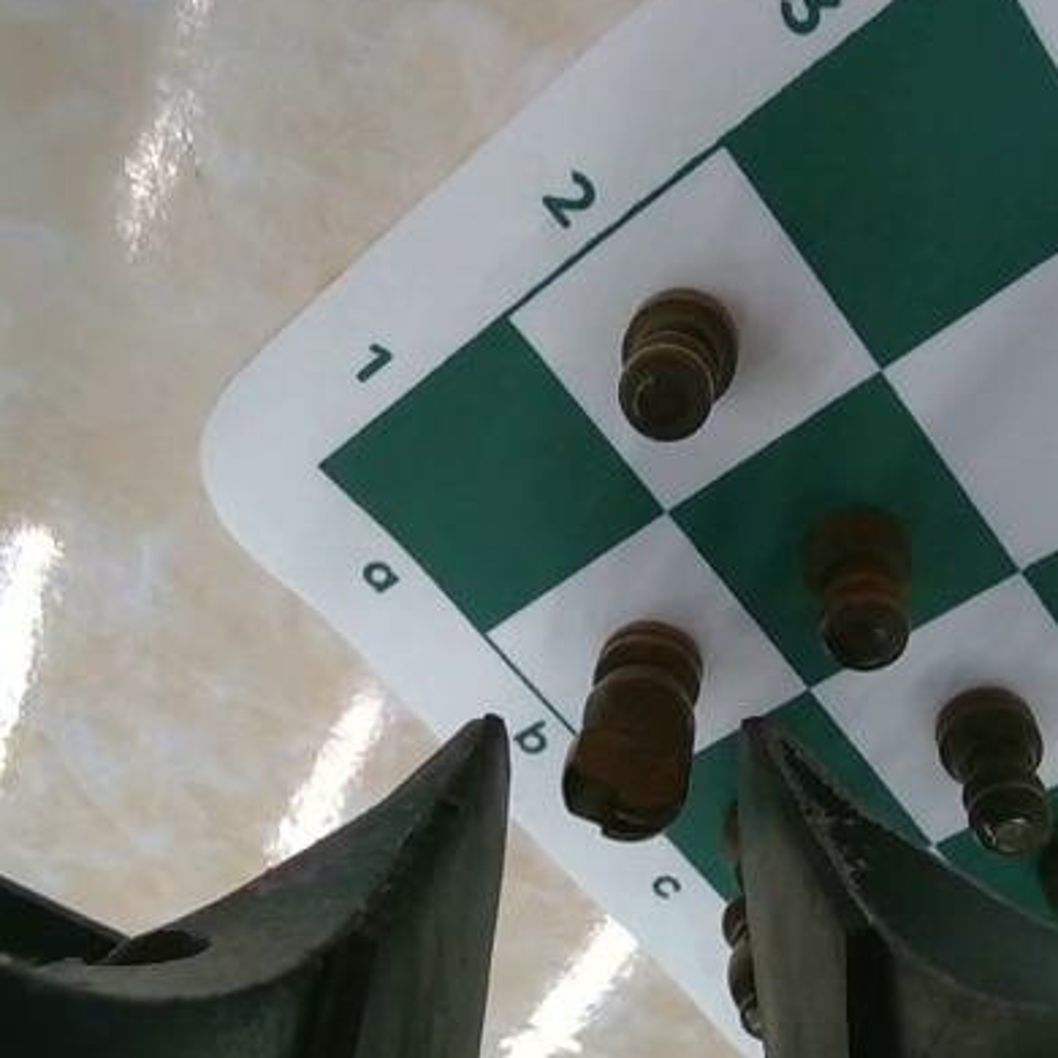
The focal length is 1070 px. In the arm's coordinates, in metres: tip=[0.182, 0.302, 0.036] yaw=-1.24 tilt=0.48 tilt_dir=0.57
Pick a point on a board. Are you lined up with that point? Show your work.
Board: at (967, 174)
Going straight down, the gripper lands at: (624, 741)
Error right in the picture ≈ 0.041 m
Error up in the picture ≈ 0.075 m
Picture right, in the arm's axes = (cos(yaw), sin(yaw)) = (cos(-1.24), sin(-1.24)) = (0.325, -0.946)
Picture up, in the arm's axes = (-sin(yaw), cos(yaw)) = (0.946, 0.325)
Move = error right · picture right + error up · picture up = 0.041 · (0.325, -0.946) + 0.075 · (0.946, 0.325) = (0.084, -0.014) m
Goal = tip + move = (0.182, 0.302) + (0.084, -0.014) = (0.266, 0.288) m
Length of the move = √(0.084² + (-0.014)²) = 0.085 m
Lined up (within 0.02 m)? 0.085 ≥ 0.02, so no
